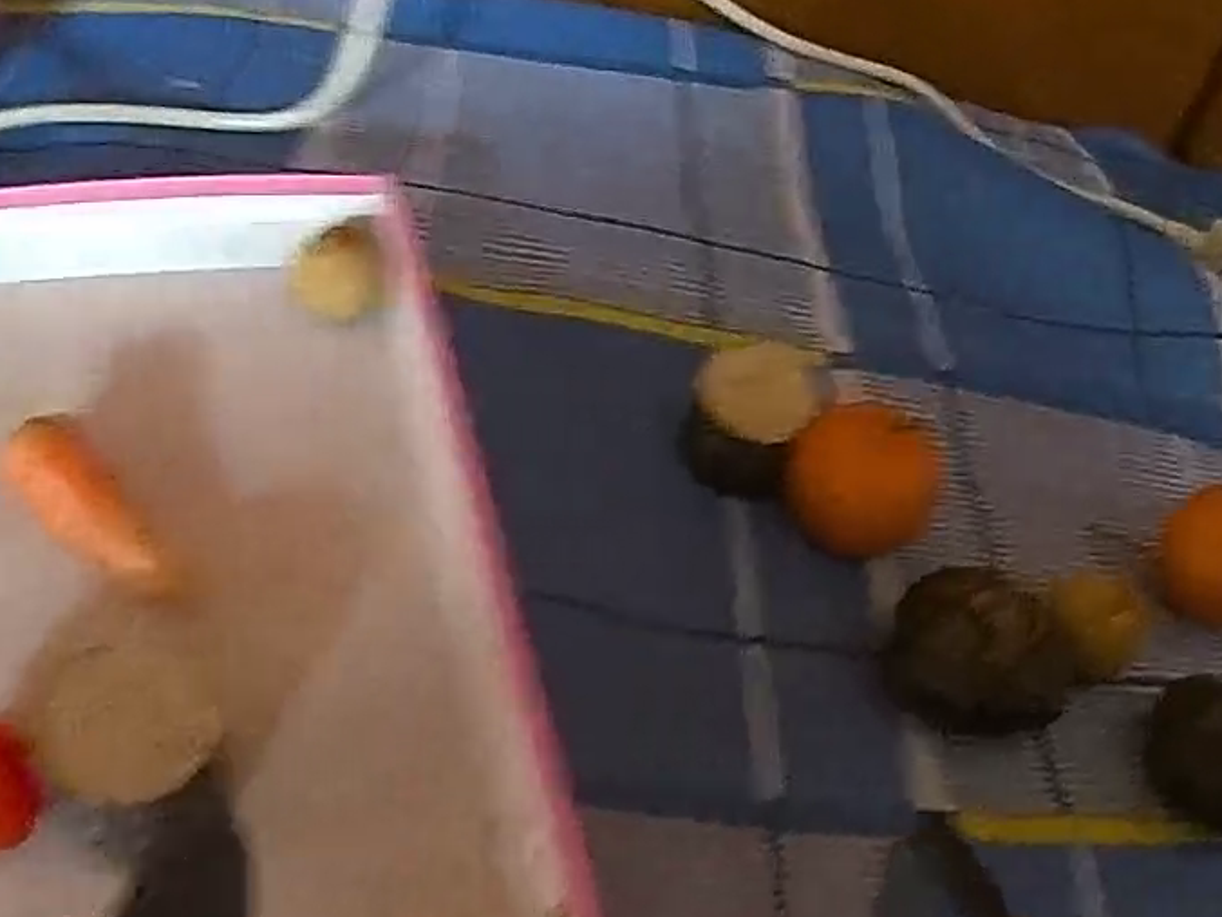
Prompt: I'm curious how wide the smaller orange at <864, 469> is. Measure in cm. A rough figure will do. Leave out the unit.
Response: 4

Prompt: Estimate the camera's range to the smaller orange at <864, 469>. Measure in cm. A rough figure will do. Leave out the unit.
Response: 26

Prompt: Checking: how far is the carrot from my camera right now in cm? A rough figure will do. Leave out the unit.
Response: 22

